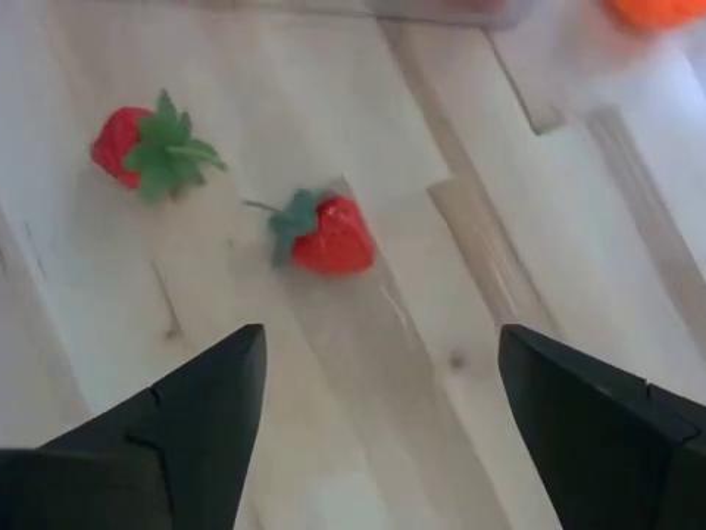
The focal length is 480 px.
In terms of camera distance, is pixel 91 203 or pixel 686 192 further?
pixel 686 192

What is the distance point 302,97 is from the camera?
208 millimetres

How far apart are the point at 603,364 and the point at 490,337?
124 mm

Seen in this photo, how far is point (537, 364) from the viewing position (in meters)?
0.090

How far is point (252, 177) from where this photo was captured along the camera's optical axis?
0.203 metres

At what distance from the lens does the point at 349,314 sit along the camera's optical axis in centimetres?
20.2

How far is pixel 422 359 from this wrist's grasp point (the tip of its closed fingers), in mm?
99

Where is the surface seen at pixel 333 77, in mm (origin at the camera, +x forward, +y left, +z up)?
(210, 9, 82)

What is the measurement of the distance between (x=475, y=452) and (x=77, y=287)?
0.178 m

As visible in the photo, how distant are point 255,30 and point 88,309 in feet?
0.450

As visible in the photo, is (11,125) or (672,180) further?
(672,180)

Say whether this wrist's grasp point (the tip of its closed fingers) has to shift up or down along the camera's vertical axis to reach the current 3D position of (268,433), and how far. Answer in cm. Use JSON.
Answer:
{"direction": "down", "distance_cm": 5.0}

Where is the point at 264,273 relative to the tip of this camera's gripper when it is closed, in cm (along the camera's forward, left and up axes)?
(9.1, 4.8, 1.5)

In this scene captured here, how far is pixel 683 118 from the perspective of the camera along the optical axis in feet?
0.739

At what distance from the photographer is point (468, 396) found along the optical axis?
204 millimetres

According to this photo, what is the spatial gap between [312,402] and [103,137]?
0.423ft

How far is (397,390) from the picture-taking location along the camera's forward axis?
0.661 feet

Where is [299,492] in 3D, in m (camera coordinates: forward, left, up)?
(0.194, 0.022, -0.092)

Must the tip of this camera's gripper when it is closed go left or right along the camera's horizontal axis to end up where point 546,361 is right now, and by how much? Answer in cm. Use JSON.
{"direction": "right", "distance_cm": 2.5}

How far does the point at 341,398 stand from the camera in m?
0.199

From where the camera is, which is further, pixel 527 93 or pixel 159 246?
pixel 527 93

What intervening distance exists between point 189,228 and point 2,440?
109 millimetres

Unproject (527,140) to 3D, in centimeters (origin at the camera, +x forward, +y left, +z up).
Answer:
(21.7, -7.9, 5.6)

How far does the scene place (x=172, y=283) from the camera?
0.643 feet

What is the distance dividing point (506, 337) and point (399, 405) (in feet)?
0.346
